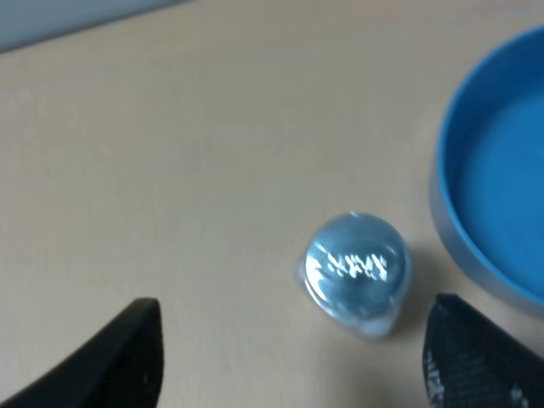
Q1. What's the z-distance of the surface at x=518, y=265 from the camera (centimeters)? Round it. Just the number.
A1. 23

Q2. Tell me how far into the scene the surface at x=397, y=218 sits, measured from the camera. Measure in centimeters. Round it. Just the number.
A2. 24

Q3. What's the distance from my viewpoint to the surface at x=246, y=295 (centimeters)? Round it. Just the number.
A3. 23

Q4. The surface at x=124, y=241 is how far from the surface at x=246, y=295 (centimeters)? Round it. Just the number.
A4. 7

Q5. From where this photo was taken, how far away is the surface at x=453, y=267 (centimeters)? Round it. Just the number.
A5. 23

